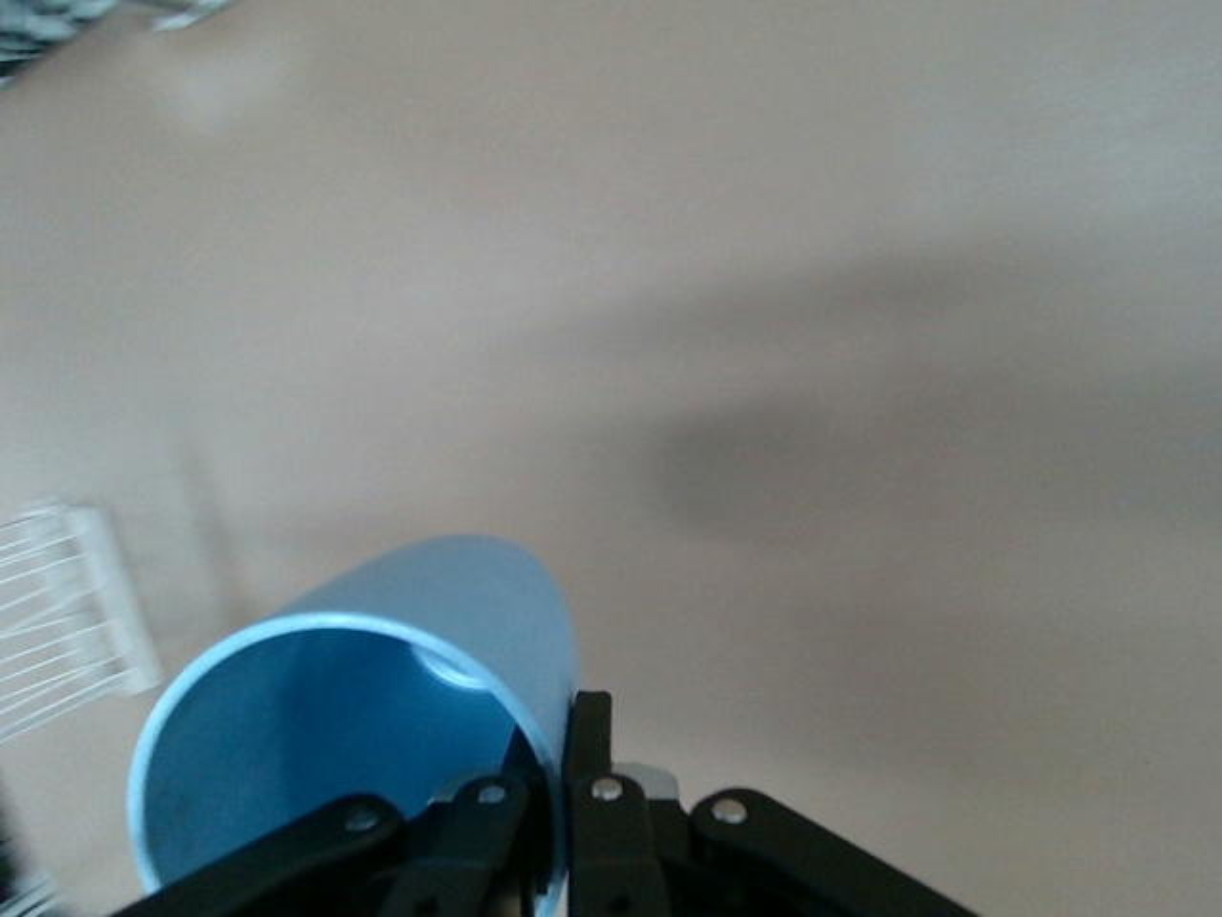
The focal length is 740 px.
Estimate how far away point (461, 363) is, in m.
0.510
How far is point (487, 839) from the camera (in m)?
0.104
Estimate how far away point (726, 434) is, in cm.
42.6
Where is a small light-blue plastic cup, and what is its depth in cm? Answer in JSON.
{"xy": [392, 682], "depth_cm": 21.5}
